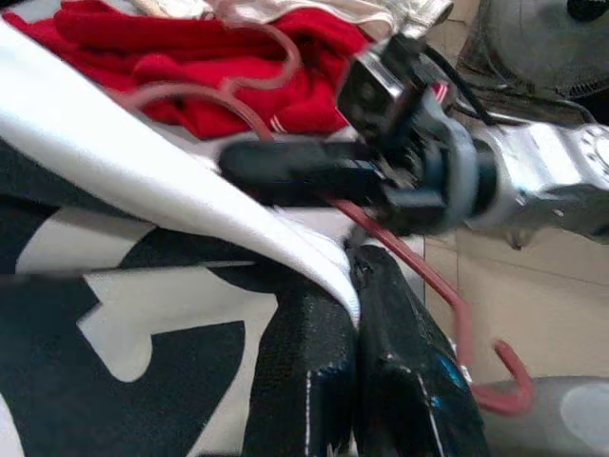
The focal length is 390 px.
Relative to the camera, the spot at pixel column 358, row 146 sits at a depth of 0.20 m.
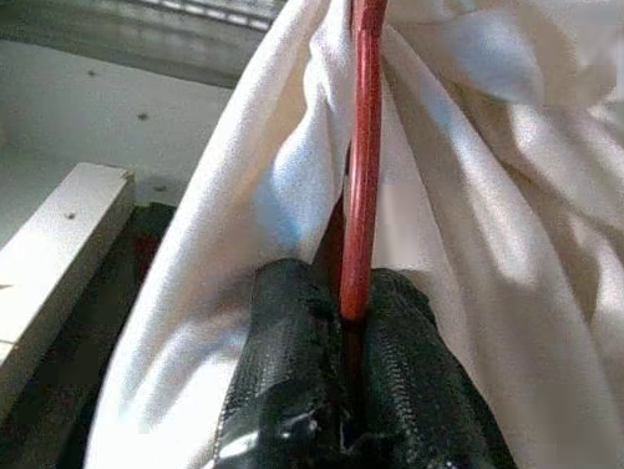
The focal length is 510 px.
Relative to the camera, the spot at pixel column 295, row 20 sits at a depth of 0.11 m.
